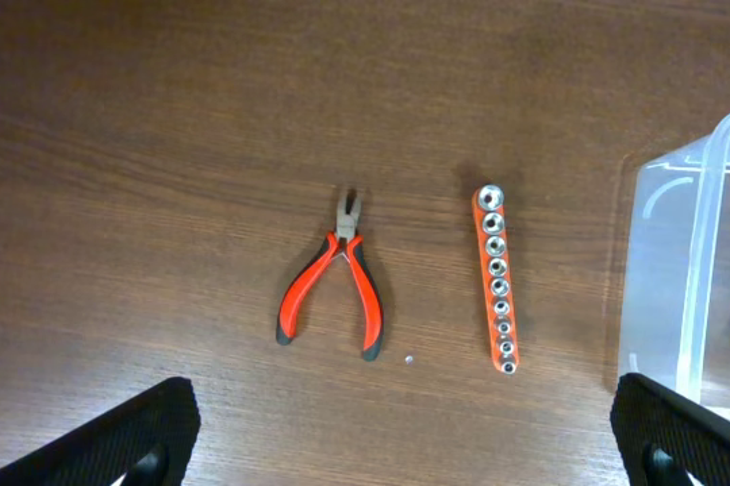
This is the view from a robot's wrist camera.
* **tool tip to the orange socket rail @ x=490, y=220:** 19.5 centimetres.
